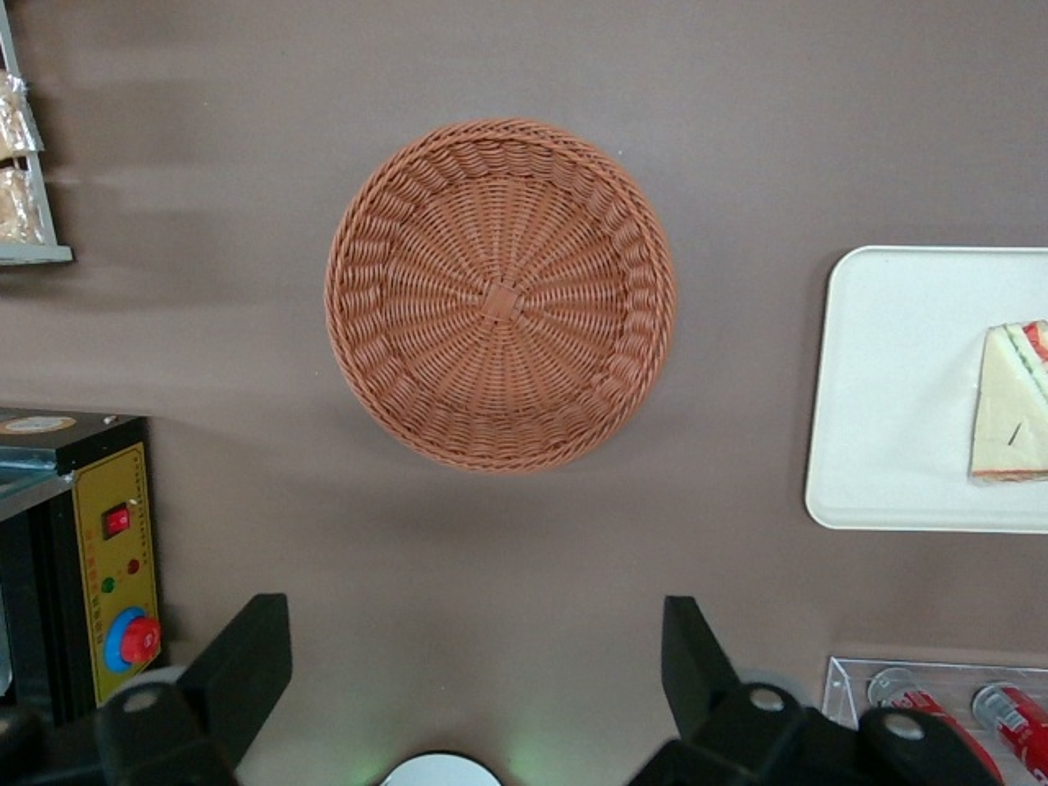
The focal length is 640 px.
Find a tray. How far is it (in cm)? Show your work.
Location: (911, 311)
Edge pixels: (926, 248), (926, 529)
Size in pixels = 529 - 248 = 281 px
Real size ≈ 26.7 cm
Depth = focal length × real size / size in pixels = 640 × 26.7 / 281 = 60.8 cm
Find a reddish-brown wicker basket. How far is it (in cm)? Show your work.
Location: (500, 293)
Edge pixels: (500, 120), (500, 470)
Size in pixels = 470 - 120 = 350 px
Real size ≈ 28.9 cm
Depth = focal length × real size / size in pixels = 640 × 28.9 / 350 = 52.8 cm
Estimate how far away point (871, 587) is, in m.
0.631
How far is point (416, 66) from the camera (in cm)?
54.3
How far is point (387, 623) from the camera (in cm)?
66.1
